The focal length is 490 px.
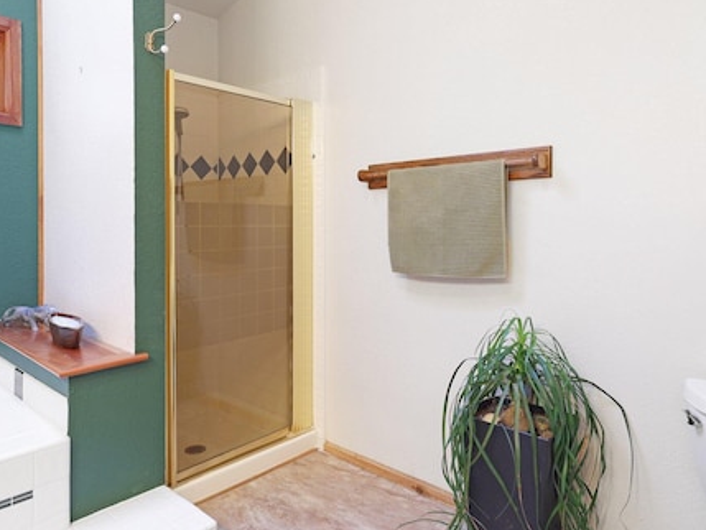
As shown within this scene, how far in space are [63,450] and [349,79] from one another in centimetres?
184

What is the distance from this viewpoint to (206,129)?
2.00 meters

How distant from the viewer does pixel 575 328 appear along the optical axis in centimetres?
168

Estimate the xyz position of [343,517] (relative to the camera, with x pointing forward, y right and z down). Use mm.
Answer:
(1946, -41, 971)

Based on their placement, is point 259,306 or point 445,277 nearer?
point 445,277

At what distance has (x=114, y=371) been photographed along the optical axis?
1661mm

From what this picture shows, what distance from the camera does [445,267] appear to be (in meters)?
1.86

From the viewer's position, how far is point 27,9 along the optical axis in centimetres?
216

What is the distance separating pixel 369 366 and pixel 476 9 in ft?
5.12

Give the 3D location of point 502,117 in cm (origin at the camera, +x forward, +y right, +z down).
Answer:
(177, 55, -54)

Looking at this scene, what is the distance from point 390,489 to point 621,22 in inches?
76.5

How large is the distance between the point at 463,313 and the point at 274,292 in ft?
3.08

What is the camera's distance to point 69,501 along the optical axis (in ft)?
5.15

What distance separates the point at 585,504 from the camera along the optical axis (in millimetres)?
1678

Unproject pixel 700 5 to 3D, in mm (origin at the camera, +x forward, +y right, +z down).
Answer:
(1364, 977, -733)

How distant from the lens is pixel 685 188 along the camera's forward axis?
4.70 feet

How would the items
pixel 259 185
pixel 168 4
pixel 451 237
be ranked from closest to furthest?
pixel 451 237, pixel 259 185, pixel 168 4

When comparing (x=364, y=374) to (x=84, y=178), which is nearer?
(x=84, y=178)

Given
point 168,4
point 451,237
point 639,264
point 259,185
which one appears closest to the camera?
point 639,264

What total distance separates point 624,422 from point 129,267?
1.73 metres

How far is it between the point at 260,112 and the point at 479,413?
1589mm

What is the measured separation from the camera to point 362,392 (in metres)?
2.32

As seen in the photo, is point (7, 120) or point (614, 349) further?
point (7, 120)
